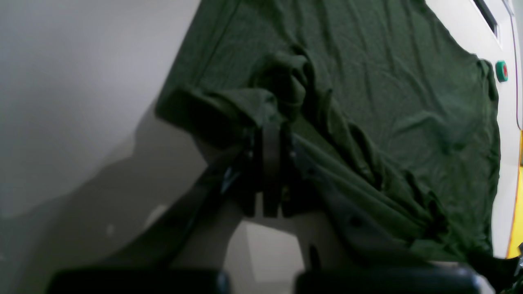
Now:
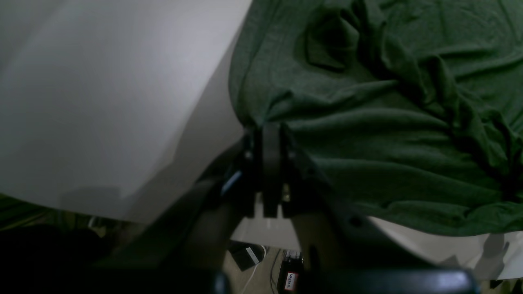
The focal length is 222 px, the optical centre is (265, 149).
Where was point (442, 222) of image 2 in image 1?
hidden
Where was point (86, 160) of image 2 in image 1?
out of view
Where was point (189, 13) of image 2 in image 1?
[91, 17]
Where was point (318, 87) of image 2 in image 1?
hidden
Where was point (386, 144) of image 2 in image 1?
hidden
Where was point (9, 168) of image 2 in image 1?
out of view
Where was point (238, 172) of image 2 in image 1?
on the gripper
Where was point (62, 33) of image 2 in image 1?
out of view
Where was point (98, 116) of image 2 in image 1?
out of view
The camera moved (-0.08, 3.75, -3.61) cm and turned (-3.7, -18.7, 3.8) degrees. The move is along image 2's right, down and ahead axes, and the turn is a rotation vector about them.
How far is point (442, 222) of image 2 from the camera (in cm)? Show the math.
Match in image 1: hidden, so can't triangulate
Estimated depth ≈ 23.3 cm
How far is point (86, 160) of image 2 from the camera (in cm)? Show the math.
Match in image 1: out of view, so can't triangulate
Estimated depth ≈ 22.5 cm
